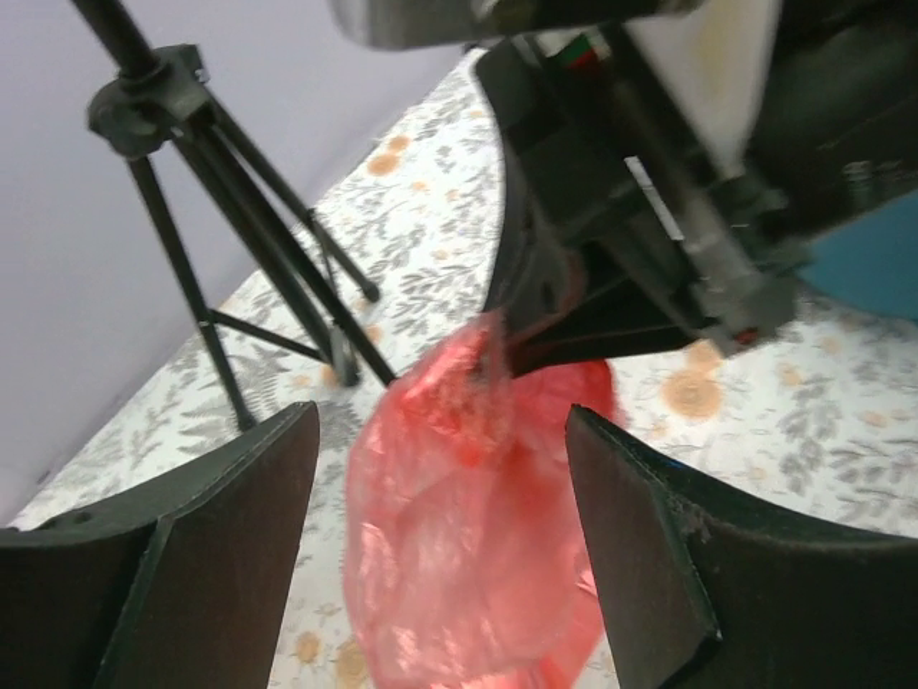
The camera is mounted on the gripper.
### Could you work out how far sideways the hand needs to shift to line up with the crinkled bag @ (464, 452)? Reply in plain English.
The lateral move that lines the hand up with the crinkled bag @ (464, 452) is 6 millimeters to the right.

### the depth at the crinkled bag @ (464, 452)? Reply in plain English.
In this image, the depth of the crinkled bag @ (464, 452) is roughly 158 millimeters.

